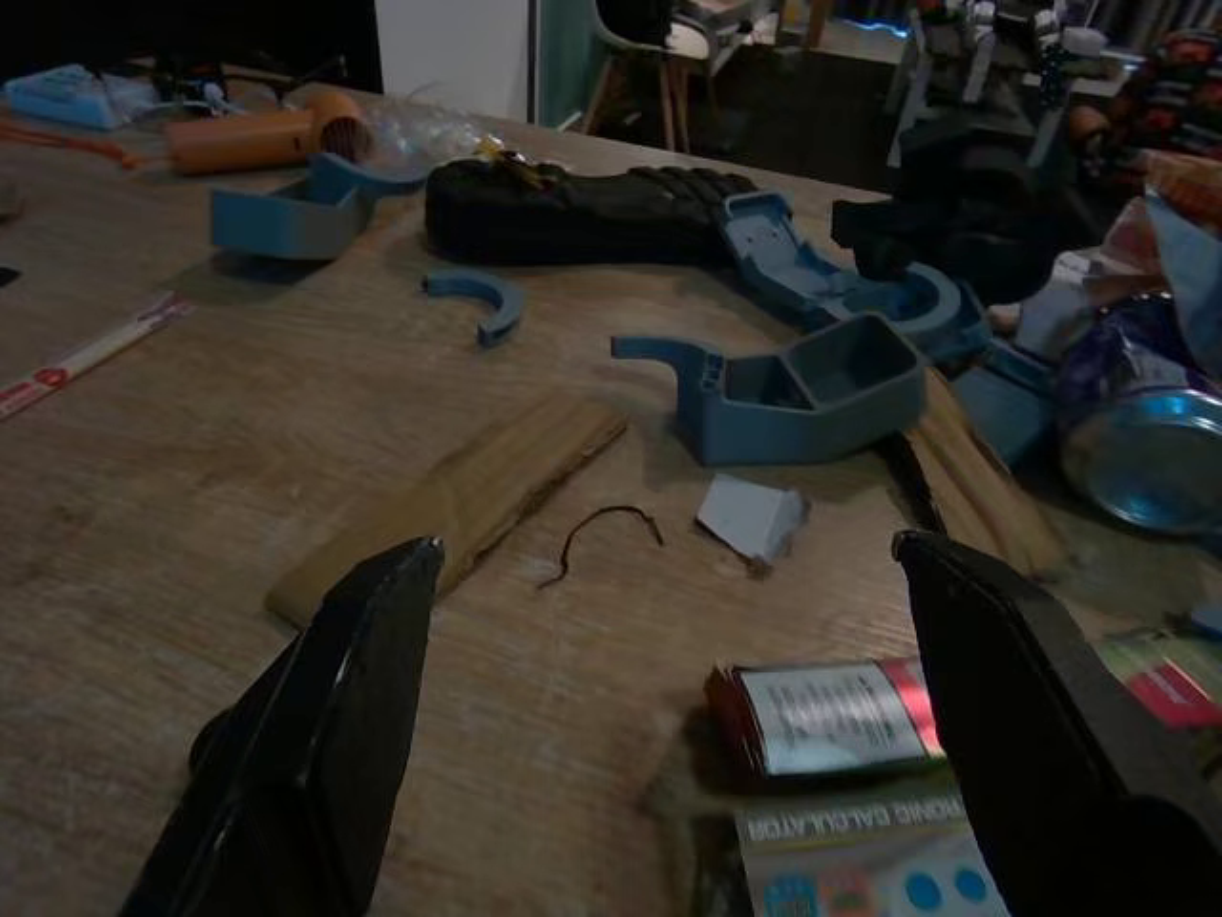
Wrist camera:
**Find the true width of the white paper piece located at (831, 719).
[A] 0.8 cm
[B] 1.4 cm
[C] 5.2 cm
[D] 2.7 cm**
D

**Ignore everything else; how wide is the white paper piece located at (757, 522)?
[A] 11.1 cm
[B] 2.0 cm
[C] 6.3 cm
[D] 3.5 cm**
D

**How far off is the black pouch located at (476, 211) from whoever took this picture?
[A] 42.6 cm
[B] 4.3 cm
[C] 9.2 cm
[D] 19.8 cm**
A

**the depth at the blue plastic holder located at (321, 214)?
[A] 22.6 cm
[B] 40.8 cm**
B

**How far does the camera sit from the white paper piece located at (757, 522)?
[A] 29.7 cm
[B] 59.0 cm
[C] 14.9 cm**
A

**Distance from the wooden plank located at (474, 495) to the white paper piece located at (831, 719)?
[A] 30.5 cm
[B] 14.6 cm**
B

